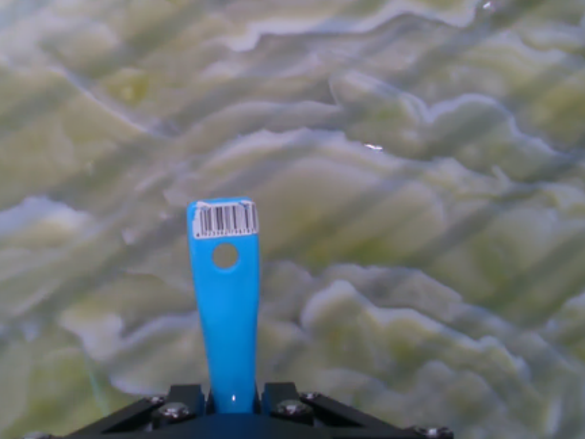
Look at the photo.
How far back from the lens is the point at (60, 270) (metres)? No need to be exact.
0.27 m
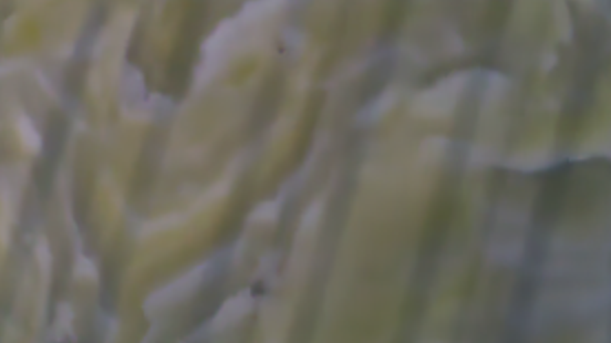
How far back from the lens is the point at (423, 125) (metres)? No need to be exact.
0.42 m
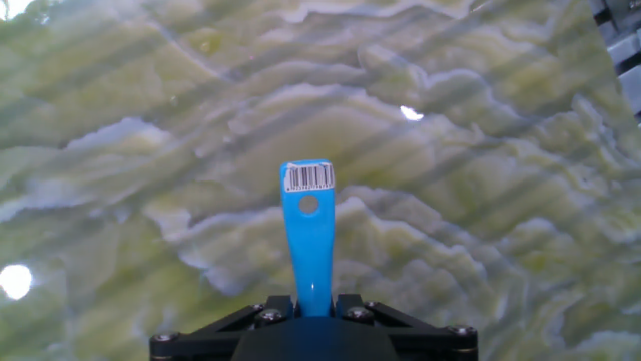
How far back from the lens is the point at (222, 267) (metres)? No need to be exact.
0.29 m
